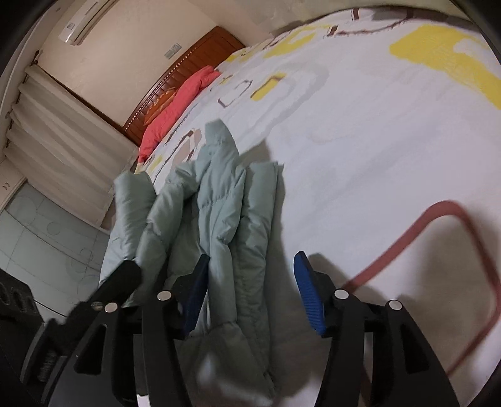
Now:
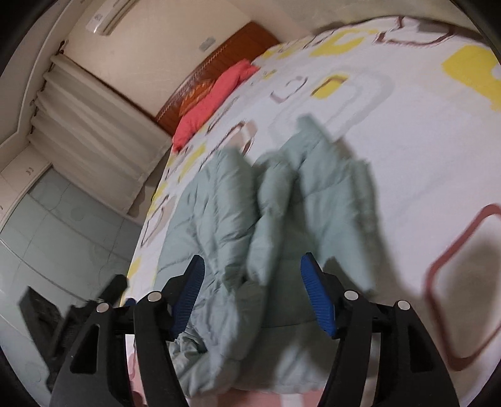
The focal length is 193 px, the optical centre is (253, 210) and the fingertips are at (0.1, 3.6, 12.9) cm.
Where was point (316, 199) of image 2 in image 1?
[207, 213]
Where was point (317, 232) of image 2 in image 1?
[205, 248]
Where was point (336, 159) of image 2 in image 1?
[230, 166]
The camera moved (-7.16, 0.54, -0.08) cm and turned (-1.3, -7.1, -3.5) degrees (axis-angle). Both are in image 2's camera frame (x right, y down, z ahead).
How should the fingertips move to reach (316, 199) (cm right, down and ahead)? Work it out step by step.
Match in image 1: (207, 213)
Lens distortion: small
Corrected for the turn = (207, 213) rotated by (1.3, 7.1, 3.5) degrees = (232, 207)
Parallax in x = 232 − 316 = -84 px
Pixels from centre = 232 − 253 = -21 px
Depth = (focal length × move right − pixels from centre × move ahead) / parallax = (193 × (-7.16) − (-21) × (-0.08)) / (-84) = (-1381.88 − 1.68) / (-84) = -1383.56 / (-84) = 16.5 cm
Right of the camera ≈ 5.6 cm
Down from the camera ≈ -1.0 cm
From the fingertips = (right, down, depth) − fingertips = (5.6, -1.0, 16.5) − (0.1, 3.6, 12.9) = (5.5, -4.6, 3.6) cm
Is that point where the fingertips would close? no
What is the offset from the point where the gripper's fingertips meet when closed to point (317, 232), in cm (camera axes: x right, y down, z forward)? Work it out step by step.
Match in image 1: (205, 248)
Lens distortion: small
Corrected for the turn = (205, 248) rotated by (1.3, 7.1, 3.5) degrees = (228, 240)
Parallax in x = 228 − 317 = -89 px
Pixels from centre = 228 − 253 = -25 px
Depth = (focal length × move right − pixels from centre × move ahead) / parallax = (193 × (-7.16) − (-25) × (-0.08)) / (-89) = (-1381.88 − 2) / (-89) = -1383.88 / (-89) = 15.5 cm
Right of the camera ≈ 5.3 cm
Down from the camera ≈ 1.8 cm
From the fingertips = (right, down, depth) − fingertips = (5.3, 1.8, 15.5) − (0.1, 3.6, 12.9) = (5.2, -1.8, 2.6) cm
Is that point where the fingertips would close? no
